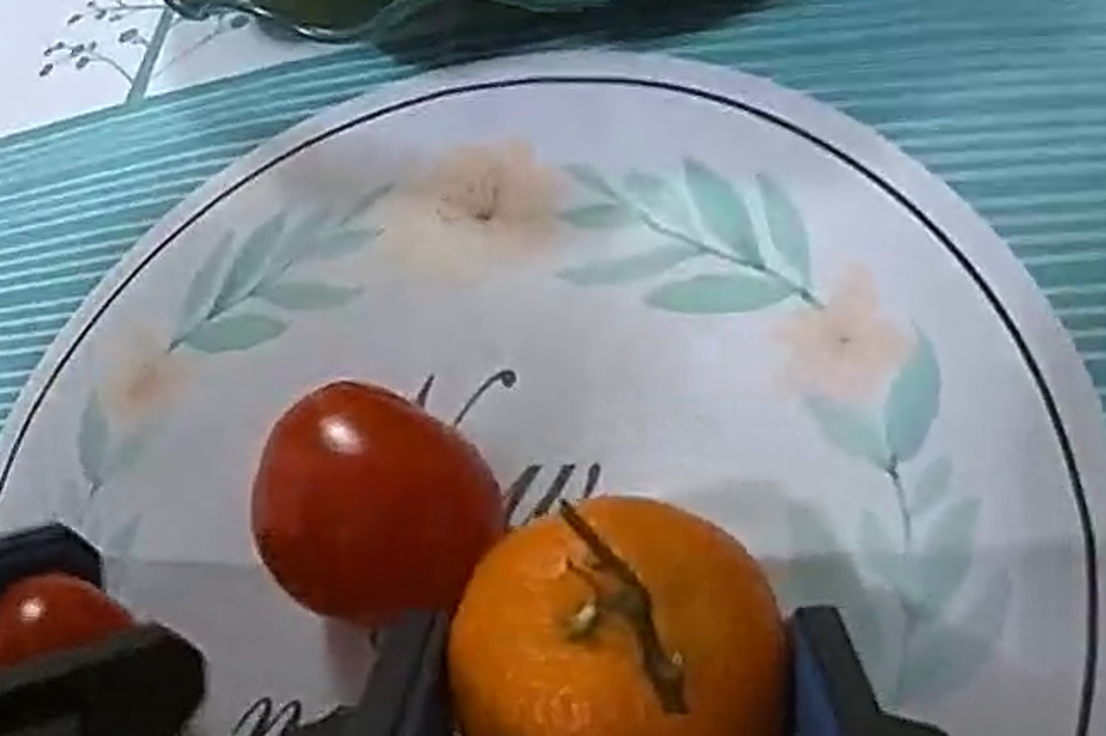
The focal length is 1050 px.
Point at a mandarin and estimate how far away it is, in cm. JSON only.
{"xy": [623, 711], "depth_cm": 10.2}
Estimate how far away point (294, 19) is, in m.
0.179
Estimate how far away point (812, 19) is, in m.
0.181
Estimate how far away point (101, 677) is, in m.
0.121
